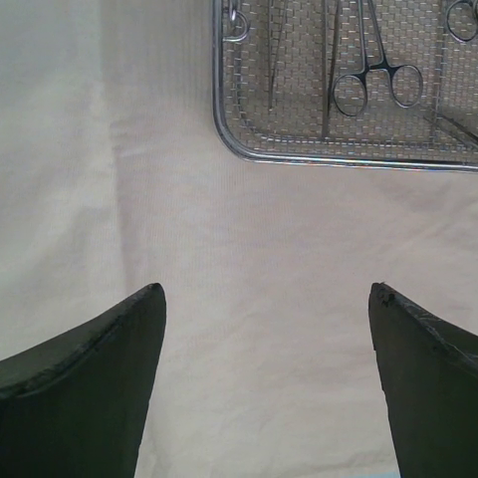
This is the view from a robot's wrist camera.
Operator: State the lateral offset of the scissors near (358, 77) with respect to the gripper tips.
Robot: Compared with the fingertips, the scissors near (358, 77) sits off to the side by 6.5 cm to the right.
Operator: In which lateral direction, left or right, does the cloth near (50, 188) sit relative to the gripper?
Robot: To line up with the cloth near (50, 188), the gripper must shift left.
Operator: What's the approach distance from the fingertips to the scissors near (358, 77)?
Robot: The along-axis distance from the fingertips to the scissors near (358, 77) works out to 20.7 cm.
Operator: Determine if the end effector, advanced 8 cm along its pointing direction, would still be short of the cloth near (50, 188).
Robot: Yes
